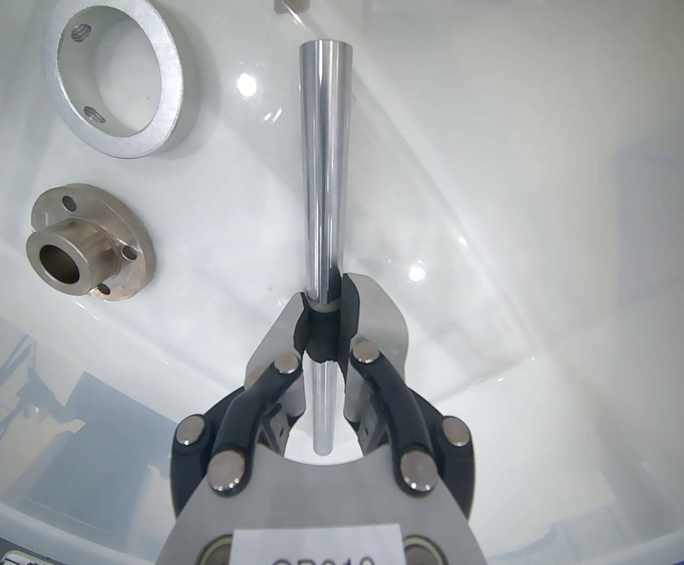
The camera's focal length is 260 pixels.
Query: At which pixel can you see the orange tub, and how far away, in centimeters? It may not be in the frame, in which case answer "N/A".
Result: N/A
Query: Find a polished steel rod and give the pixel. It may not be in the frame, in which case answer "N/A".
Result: <324, 160>
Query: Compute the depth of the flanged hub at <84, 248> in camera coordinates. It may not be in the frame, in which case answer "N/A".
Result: Around 10.0 cm
